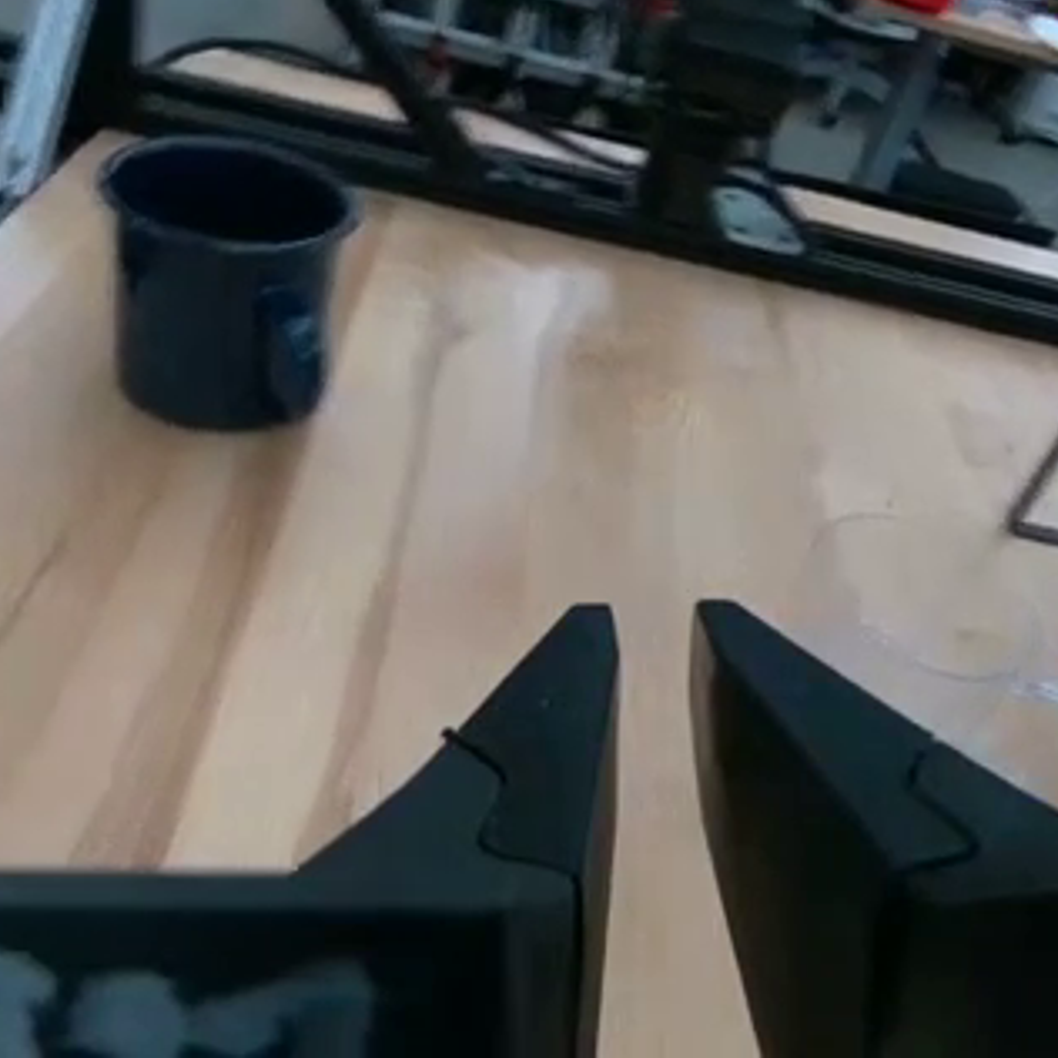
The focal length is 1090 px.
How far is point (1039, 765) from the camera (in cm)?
40.1
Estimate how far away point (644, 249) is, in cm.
68.9
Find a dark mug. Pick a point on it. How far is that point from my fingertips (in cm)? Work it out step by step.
Where the fingertips would meet: pixel (648, 644), depth: about 10.9 cm
Dark mug: pixel (239, 215), depth: about 46.8 cm
Ahead = object depth - fingertip depth = 46.8 - 10.9 = 35.9 cm
Right of the fingertips: about -14.2 cm
Down from the fingertips: about -12.4 cm
Straight-line distance = sqrt(ahead^2 + right^2 + down^2) = sqrt(35.9^2 + (-14.2)^2 + (-12.4)^2) = 40.5 cm
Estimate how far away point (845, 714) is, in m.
0.077
